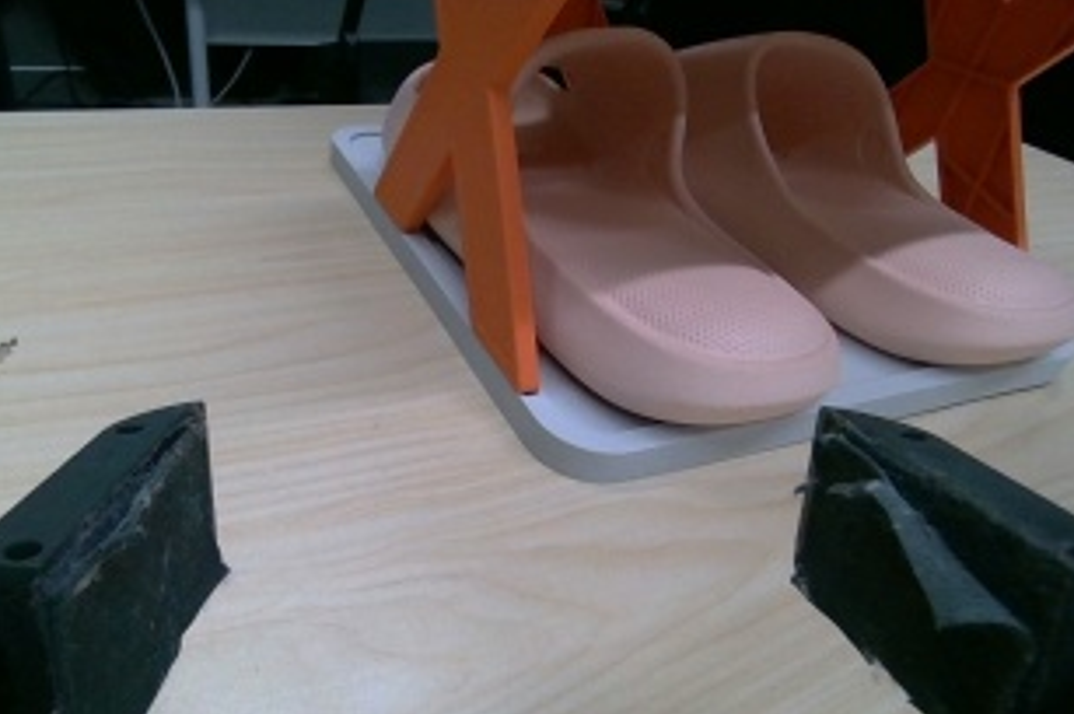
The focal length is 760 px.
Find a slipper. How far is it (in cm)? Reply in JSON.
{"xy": [802, 183], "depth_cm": 32.3}
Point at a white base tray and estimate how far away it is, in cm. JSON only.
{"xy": [596, 442], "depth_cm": 22.0}
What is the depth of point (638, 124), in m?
0.312
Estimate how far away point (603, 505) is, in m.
0.217
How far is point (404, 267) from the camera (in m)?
0.309
